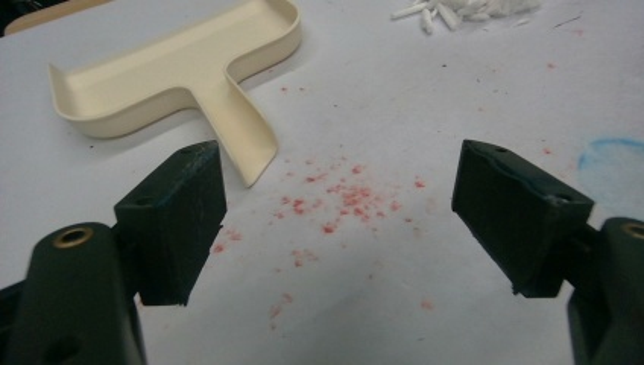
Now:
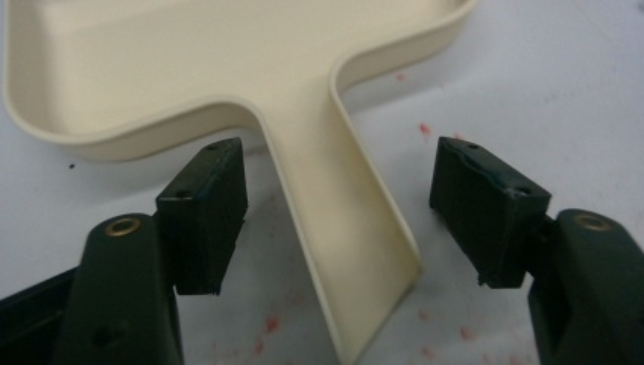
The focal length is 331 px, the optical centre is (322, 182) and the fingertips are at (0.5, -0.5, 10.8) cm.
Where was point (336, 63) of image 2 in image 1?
[230, 63]
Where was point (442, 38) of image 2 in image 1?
[289, 45]
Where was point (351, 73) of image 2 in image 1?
[242, 71]
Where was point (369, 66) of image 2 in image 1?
[251, 65]
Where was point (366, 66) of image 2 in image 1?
[249, 65]
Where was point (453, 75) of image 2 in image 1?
[298, 64]
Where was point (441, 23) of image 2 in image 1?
[283, 34]
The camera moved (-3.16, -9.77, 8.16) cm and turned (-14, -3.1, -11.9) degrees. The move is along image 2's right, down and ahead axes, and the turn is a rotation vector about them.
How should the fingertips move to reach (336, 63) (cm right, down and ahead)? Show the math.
Same point in image 1: (230, 63)
Lens distortion: small
Without the rotation = (230, 63) rotated by (14, 3.1, 11.9) degrees = (276, -54)
Disparity in y = -54 - 63 = -117 px
Pixels from centre = -54 - 182 = -236 px
Depth = (focal length * move down - pixels from centre * move ahead) / disparity = (331 * (-9.77) - (-236) * 8.16) / (-117) = (-3233.87 - (-1925.76)) / (-117) = -1308.11 / (-117) = 11.2 cm
Right of the camera = (x - centre x) * depth / focal length = (336 - 322) * 11.2 / 331 = 0.5 cm
Down from the camera = (y - centre y) * depth / focal length = (63 - 182) * 11.2 / 331 = -4.0 cm
From the fingertips = (right, down, depth) - fingertips = (0.5, -4.0, 11.2) - (0.5, -0.5, 10.8) = (0.0, -3.5, 0.4) cm
Between the fingers? no
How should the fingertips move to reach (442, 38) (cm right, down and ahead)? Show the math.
Same point in image 1: (289, 45)
Lens distortion: small
Without the rotation = (289, 45) rotated by (14, 3.1, 11.9) degrees = (346, -65)
Disparity in y = -65 - 38 = -103 px
Pixels from centre = -65 - 182 = -247 px
Depth = (focal length * move down - pixels from centre * move ahead) / disparity = (331 * (-9.77) - (-247) * 8.16) / (-103) = (-3233.87 - (-2015.52)) / (-103) = -1218.35 / (-103) = 11.8 cm
Right of the camera = (x - centre x) * depth / focal length = (442 - 322) * 11.8 / 331 = 4.3 cm
Down from the camera = (y - centre y) * depth / focal length = (38 - 182) * 11.8 / 331 = -5.1 cm
From the fingertips = (right, down, depth) - fingertips = (4.3, -5.1, 11.8) - (0.5, -0.5, 10.8) = (3.8, -4.6, 1.0) cm
Between the fingers? no
